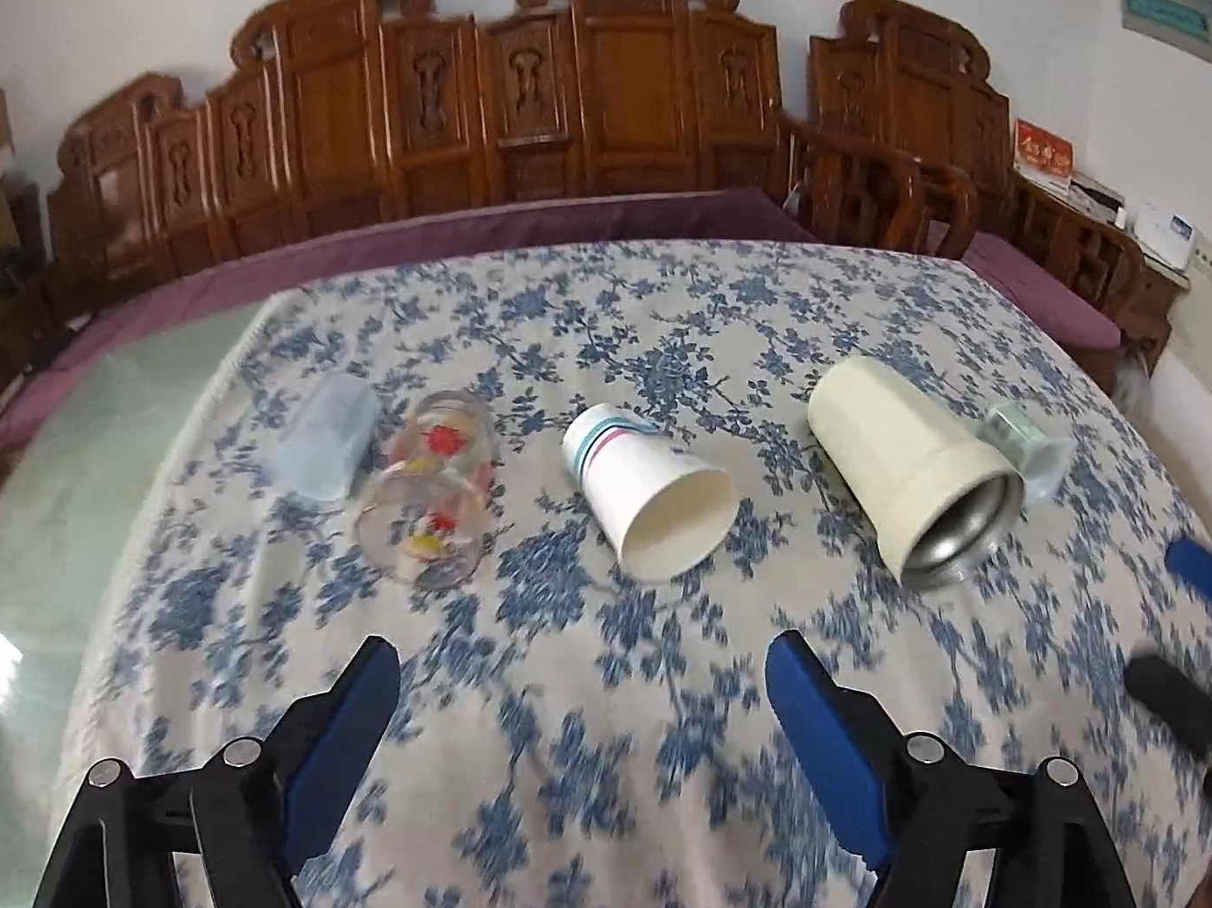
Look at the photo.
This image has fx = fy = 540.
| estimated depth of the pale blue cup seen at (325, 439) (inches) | 12 |
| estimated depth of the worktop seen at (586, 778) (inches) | 8 |
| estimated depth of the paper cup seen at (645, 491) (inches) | 10 |
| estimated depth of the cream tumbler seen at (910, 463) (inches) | 9 |
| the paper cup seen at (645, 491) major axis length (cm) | 10 |
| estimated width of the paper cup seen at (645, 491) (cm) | 6 |
